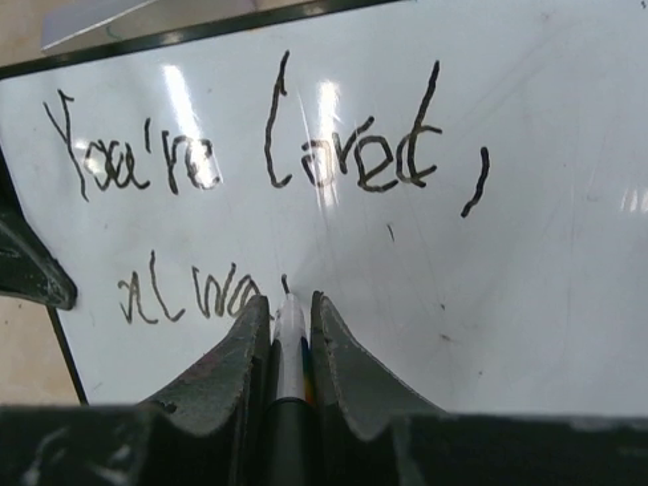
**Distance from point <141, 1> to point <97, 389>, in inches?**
10.6

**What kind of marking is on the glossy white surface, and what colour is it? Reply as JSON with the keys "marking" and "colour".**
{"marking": "handwriting", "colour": "black"}

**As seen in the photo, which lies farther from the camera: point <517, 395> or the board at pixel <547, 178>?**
point <517, 395>

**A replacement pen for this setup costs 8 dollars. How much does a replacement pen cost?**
8 dollars

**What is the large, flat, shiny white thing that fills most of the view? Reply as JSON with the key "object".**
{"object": "whiteboard"}

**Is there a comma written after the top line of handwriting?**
Yes, there is.

